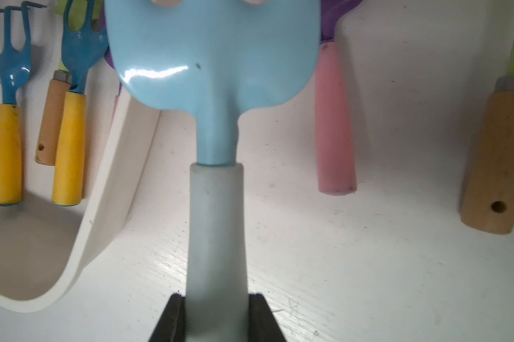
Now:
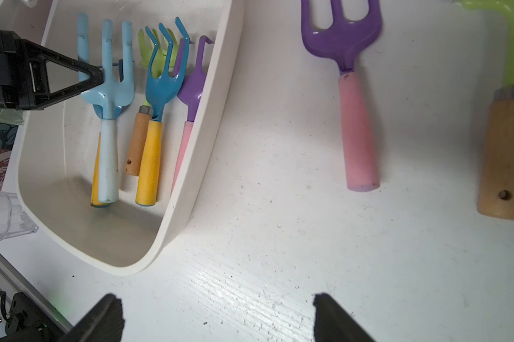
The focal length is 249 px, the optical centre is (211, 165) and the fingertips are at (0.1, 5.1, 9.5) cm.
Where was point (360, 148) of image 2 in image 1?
[336, 142]
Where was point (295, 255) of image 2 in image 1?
[254, 267]
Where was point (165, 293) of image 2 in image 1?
[97, 311]
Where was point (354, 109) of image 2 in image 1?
[332, 91]
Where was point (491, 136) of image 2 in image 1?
[490, 134]
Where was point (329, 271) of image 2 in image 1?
[292, 285]
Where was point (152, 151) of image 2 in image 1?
[71, 134]
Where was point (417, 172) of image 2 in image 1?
[398, 172]
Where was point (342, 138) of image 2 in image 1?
[316, 128]
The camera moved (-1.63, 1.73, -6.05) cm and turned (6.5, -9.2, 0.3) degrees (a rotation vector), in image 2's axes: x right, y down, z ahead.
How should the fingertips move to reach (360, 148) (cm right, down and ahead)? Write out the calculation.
Same point in image 1: (336, 142)
Lens distortion: small
Corrected for the turn = (336, 142) rotated by (-6.5, 9.2, -0.3) degrees = (390, 169)
Disparity in x = 390 - 360 = 30 px
Pixels from centre = 390 - 211 = 179 px
Depth = (focal length * move right - pixels from centre * move ahead) / disparity = (249 * (-1.63) - 179 * (-6.05)) / 30 = (-405.87 - (-1082.95)) / 30 = 677.08 / 30 = 22.6 cm
Right of the camera: about 13.5 cm
Down from the camera: about -1.4 cm
From the fingertips = (right, down, depth) - fingertips = (13.5, -1.4, 22.6) - (0.1, 5.1, 9.5) = (13.4, -6.5, 13.1) cm
Would closing now pinch that exact spot? no
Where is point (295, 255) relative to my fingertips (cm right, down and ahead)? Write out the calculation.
Same point in image 1: (254, 267)
Lens distortion: small
Corrected for the turn = (254, 267) rotated by (-6.5, 9.2, -0.3) degrees = (301, 307)
Disparity in y = 307 - 255 = 52 px
Pixels from centre = 307 - 165 = 142 px
Depth = (focal length * move down - pixels from centre * move ahead) / disparity = (249 * 1.73 - 142 * (-6.05)) / 52 = (430.77 - (-859.1)) / 52 = 1289.87 / 52 = 24.8 cm
Right of the camera: about 8.3 cm
Down from the camera: about 8.4 cm
From the fingertips = (right, down, depth) - fingertips = (8.3, 8.4, 24.8) - (0.1, 5.1, 9.5) = (8.2, 3.3, 15.3) cm
Would closing now pinch that exact spot? no
